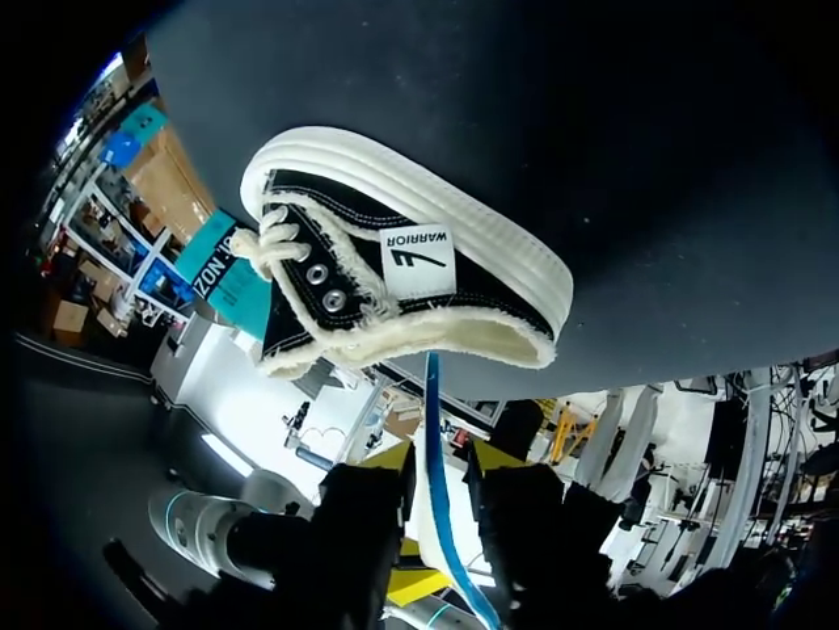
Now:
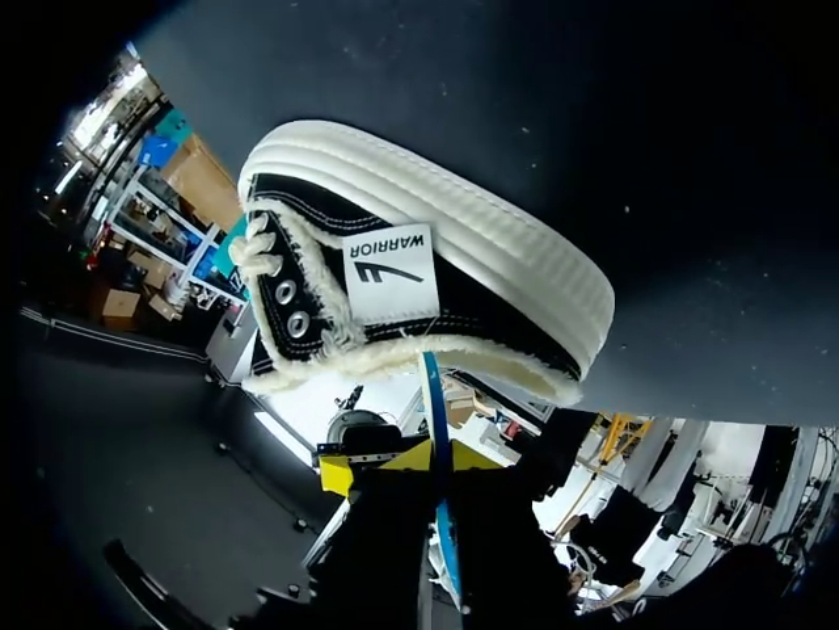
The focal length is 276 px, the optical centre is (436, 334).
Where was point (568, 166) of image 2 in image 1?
[550, 190]
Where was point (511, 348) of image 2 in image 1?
[510, 314]
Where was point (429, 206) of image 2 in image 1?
[444, 212]
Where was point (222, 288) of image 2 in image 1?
[166, 303]
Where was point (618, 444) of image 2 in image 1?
[565, 446]
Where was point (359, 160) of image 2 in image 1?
[386, 170]
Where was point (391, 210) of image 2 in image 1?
[414, 212]
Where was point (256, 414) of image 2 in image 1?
[203, 436]
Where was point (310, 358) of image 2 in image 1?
[353, 326]
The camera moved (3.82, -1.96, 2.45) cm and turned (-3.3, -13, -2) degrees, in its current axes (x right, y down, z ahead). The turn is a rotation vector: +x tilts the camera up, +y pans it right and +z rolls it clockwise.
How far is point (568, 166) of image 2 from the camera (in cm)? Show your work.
Match in image 1: (550, 190)
Lens distortion: too large to triangulate
Depth by eye ~ 6.5 cm
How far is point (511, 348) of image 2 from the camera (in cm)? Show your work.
Match in image 1: (510, 314)
Lens distortion: small
Corrected for the turn = (510, 314) rotated by (3.3, 13, 2) degrees = (585, 299)
Shift in x = 585 - 511 = 74 px
Pixels from centre = 585 - 436 = 149 px
Depth = (focal length * move right - pixels from centre * move ahead) / shift = (276 * 3.82 - 149 * 2.45) / 74 = (1054.32 - 365.05) / 74 = 689.27 / 74 = 9.3 cm
